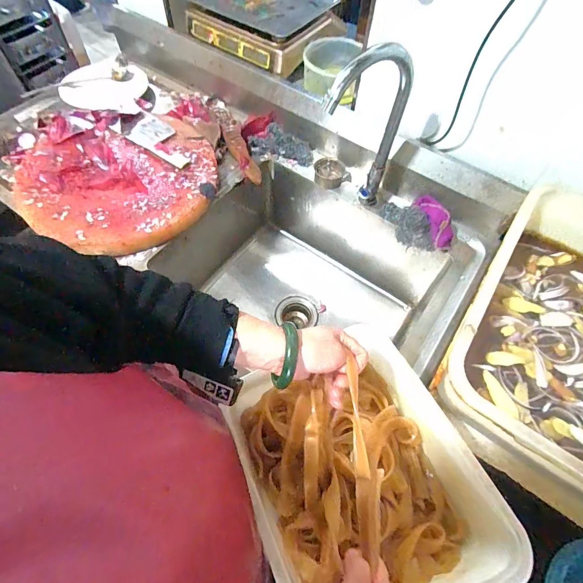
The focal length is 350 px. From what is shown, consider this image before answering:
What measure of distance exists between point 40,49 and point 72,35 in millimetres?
860

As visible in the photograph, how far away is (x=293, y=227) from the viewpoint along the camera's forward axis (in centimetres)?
102.5

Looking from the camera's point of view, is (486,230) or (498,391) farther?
(486,230)

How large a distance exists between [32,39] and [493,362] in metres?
1.918

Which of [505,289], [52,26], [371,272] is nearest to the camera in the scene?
[505,289]

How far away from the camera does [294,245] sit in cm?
107.3

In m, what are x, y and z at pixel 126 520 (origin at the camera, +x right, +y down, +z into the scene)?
(-0.100, 0.138, 0.213)

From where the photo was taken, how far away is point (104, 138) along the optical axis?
838 mm

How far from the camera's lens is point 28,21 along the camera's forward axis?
1.372m

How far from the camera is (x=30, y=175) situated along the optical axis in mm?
748

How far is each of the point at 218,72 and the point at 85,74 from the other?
0.398m

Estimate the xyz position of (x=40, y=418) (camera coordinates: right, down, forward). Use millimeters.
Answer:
(-143, 73, 202)

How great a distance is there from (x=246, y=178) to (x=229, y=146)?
9.9cm

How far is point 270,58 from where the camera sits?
0.844m

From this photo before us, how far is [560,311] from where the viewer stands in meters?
0.584

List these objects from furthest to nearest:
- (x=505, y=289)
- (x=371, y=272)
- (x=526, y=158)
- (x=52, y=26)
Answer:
1. (x=52, y=26)
2. (x=371, y=272)
3. (x=526, y=158)
4. (x=505, y=289)

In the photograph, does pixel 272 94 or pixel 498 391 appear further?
pixel 272 94

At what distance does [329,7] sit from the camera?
2.934ft

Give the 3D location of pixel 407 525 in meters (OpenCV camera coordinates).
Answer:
(0.146, 0.295, 0.446)

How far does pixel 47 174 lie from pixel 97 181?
104mm

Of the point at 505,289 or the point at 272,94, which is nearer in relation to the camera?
the point at 505,289

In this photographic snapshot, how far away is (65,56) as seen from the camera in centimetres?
159.1

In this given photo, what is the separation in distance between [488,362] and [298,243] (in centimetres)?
64.6
